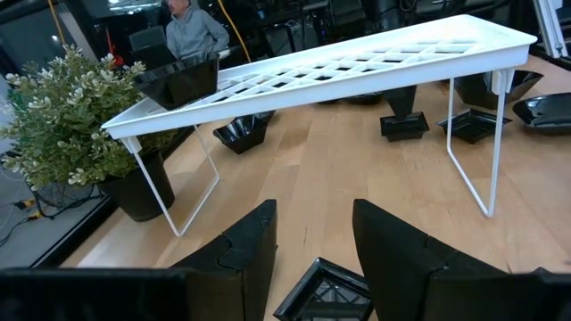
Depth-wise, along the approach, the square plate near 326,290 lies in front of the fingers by 8.7 centimeters.
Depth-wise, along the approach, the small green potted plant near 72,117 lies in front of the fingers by 18.6 centimeters.
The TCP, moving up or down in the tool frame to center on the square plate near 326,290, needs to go 12.0 centimeters down.
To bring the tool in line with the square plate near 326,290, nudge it right.
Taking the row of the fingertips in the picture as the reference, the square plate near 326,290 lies below it.
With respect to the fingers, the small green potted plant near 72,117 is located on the left.
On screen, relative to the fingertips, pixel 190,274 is lower.
